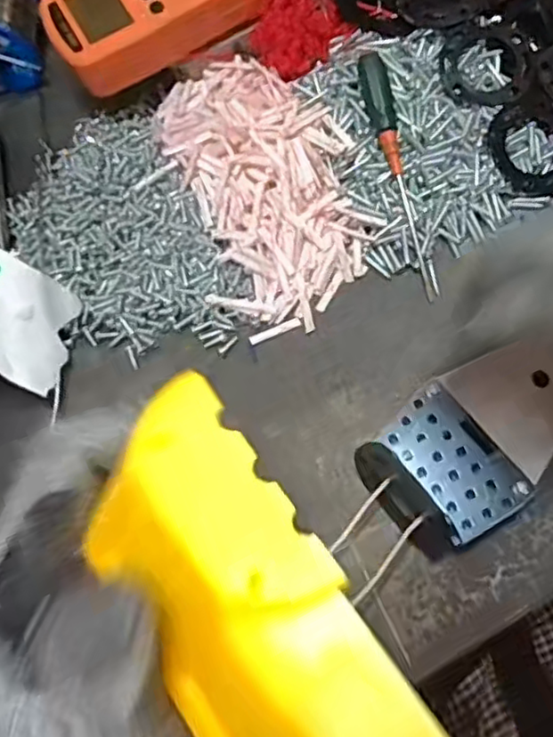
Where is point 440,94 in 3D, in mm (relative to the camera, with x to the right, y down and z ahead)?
(101, -168, 357)

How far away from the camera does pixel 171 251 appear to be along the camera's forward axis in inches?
14.62

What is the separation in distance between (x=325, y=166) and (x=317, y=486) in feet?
0.584

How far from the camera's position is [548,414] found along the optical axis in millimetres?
311

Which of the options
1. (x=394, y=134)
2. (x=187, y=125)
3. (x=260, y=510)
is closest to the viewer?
(x=260, y=510)

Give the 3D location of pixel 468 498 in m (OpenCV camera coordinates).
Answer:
(0.090, 0.058, 0.295)

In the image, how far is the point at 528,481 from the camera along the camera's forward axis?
297 millimetres

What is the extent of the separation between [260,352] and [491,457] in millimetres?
135

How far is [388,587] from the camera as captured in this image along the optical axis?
320 mm

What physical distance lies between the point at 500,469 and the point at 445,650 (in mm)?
84

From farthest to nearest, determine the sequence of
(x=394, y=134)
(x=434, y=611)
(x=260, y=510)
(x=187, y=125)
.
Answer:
(x=187, y=125) > (x=394, y=134) > (x=434, y=611) > (x=260, y=510)

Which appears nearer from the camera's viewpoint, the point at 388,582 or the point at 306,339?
the point at 388,582

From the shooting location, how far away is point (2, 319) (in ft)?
1.102

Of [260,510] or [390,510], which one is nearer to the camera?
[260,510]

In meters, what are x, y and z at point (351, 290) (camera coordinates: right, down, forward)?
(0.045, -0.046, 0.361)

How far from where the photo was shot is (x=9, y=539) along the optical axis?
0.178 m

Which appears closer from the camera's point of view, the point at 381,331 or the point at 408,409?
the point at 408,409

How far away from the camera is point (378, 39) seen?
36.1cm

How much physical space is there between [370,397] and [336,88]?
18.7cm

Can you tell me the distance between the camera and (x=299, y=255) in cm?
35.9

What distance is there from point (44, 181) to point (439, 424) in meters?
0.282

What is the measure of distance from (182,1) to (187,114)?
0.066m

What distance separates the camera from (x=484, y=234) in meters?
0.353
